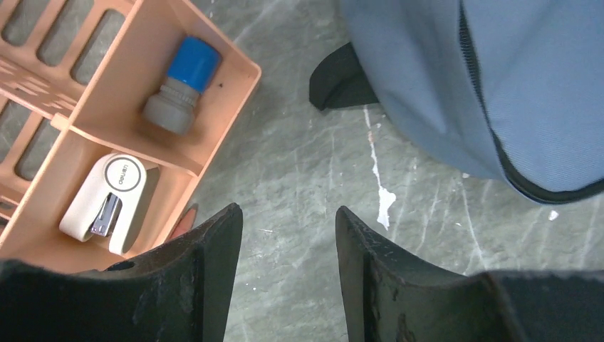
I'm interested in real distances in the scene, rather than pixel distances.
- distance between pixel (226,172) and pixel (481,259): 25.1 cm
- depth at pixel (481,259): 29.1 cm
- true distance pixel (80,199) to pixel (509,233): 35.3 cm
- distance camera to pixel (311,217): 26.0 cm
